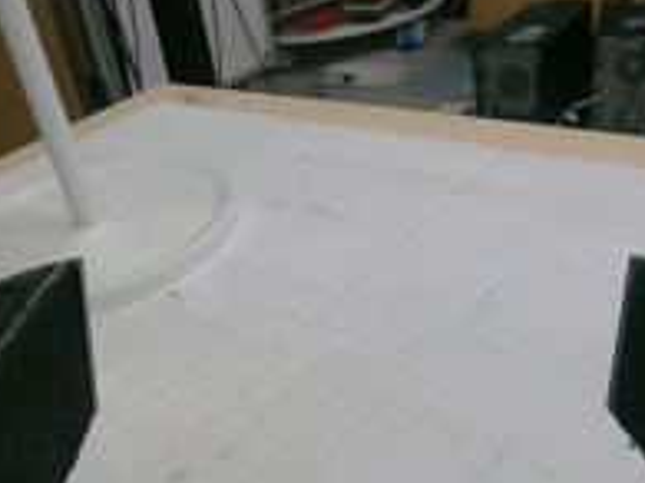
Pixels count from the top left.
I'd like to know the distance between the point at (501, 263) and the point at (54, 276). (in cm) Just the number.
33.5
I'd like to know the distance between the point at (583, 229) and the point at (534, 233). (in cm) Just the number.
2.7
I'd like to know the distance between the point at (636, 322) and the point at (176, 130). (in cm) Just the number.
60.6
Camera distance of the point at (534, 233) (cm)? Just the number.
41.9
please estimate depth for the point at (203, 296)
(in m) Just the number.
0.413
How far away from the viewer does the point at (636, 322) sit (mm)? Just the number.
100
